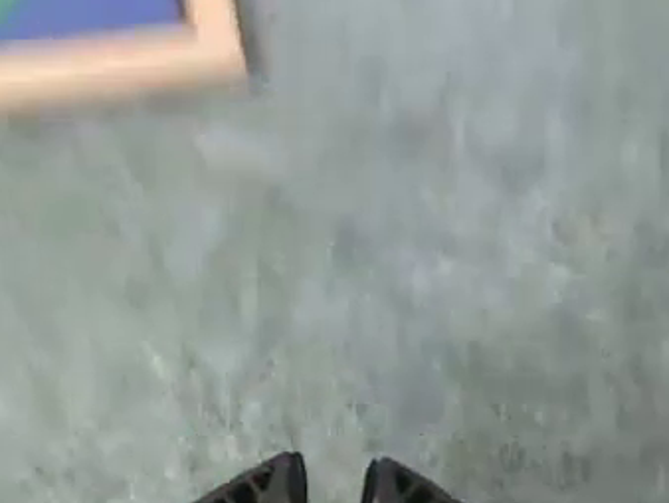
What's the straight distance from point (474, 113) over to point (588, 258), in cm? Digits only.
4.6

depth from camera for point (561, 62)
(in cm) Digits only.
23.4

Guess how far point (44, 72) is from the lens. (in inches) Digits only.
8.6

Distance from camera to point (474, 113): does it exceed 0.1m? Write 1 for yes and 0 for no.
1

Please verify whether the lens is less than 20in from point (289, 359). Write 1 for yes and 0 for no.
1

